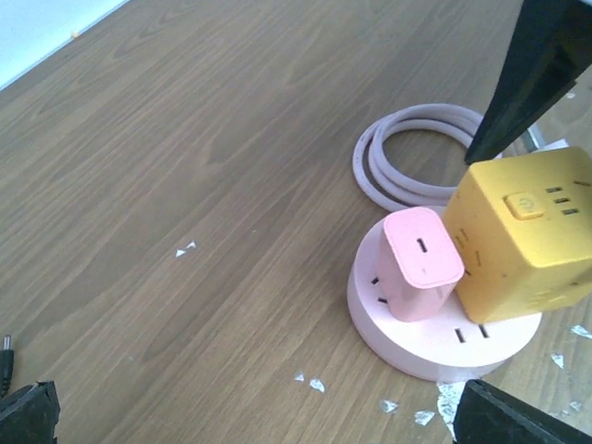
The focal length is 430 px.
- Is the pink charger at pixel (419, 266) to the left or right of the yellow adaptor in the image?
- left
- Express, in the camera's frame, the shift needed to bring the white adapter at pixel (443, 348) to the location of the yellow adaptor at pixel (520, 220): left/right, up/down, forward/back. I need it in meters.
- right 0.017 m; up 0.062 m; back 0.036 m
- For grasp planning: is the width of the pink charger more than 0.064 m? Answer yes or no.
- no
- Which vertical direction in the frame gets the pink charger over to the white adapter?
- down
